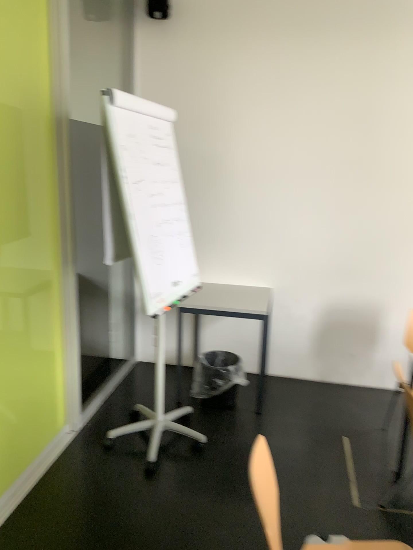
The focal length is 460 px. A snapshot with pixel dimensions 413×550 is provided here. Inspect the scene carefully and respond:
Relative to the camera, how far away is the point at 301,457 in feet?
8.61

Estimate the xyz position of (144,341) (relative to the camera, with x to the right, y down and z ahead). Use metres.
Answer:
(-0.52, 0.62, 3.88)

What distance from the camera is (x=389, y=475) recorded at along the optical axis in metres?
2.47

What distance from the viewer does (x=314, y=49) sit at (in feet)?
10.2

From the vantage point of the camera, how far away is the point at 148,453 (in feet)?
8.38

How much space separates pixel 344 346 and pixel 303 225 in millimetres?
976

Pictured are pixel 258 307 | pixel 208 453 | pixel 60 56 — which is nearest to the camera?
pixel 60 56

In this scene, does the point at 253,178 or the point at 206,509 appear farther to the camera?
the point at 253,178

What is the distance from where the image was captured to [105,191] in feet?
11.0

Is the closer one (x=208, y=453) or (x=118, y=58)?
(x=208, y=453)

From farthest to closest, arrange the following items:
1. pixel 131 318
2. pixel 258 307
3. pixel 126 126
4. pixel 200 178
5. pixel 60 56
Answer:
pixel 131 318
pixel 200 178
pixel 258 307
pixel 60 56
pixel 126 126

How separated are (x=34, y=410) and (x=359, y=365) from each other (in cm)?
235

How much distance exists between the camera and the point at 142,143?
233cm

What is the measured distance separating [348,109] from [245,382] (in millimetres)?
2119

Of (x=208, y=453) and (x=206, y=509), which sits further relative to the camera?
(x=208, y=453)

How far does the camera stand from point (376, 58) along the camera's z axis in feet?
9.96

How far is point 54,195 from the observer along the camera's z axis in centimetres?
248

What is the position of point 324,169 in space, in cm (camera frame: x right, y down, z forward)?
(85, -70, 325)

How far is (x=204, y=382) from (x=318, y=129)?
193cm

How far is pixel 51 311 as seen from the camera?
2.39 meters

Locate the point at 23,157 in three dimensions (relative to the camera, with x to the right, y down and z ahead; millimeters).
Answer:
(-844, -520, 2125)

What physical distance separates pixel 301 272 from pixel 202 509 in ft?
5.99

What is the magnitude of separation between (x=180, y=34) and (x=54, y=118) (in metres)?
1.38
